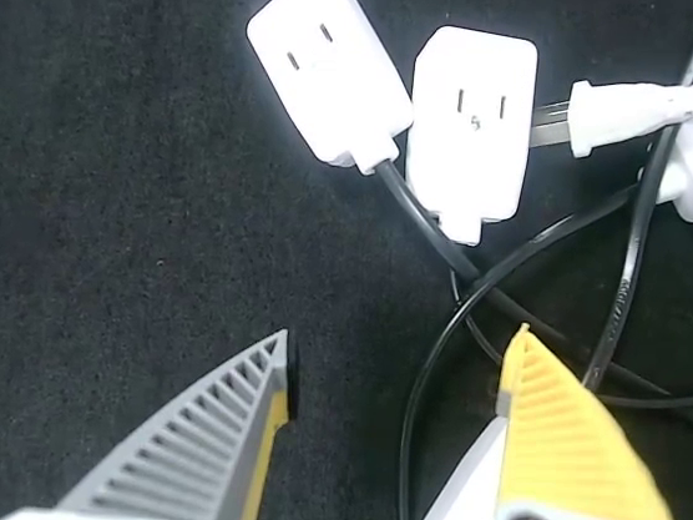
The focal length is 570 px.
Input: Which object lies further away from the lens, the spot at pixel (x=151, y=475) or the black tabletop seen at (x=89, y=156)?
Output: the black tabletop seen at (x=89, y=156)
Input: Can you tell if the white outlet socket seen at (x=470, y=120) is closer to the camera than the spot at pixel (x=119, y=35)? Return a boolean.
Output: true
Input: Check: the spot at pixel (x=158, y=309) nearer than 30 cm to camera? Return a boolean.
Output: true
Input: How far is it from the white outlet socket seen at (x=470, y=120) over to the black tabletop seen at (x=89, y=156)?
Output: 11.2 cm
